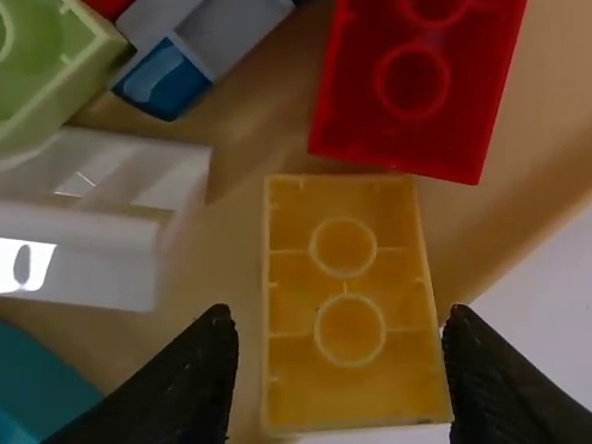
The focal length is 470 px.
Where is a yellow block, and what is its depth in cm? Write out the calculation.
Pixel: (350, 290)
Opposite edges: (265, 306), (430, 293)
Span in the image = sqrt((430 - 265)**2 + (306 - 293)**2) = 166 px
Real span ~ 3.0 cm
Distance from the camera = focal length * real span / span in the image = 470 * 3.0 / 166 = 8.5 cm
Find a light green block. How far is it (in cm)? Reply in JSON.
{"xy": [14, 38], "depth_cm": 7.5}
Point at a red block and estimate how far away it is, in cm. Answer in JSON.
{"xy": [433, 14], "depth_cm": 8.2}
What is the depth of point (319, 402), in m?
0.076
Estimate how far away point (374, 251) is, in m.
0.089
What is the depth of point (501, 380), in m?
0.064
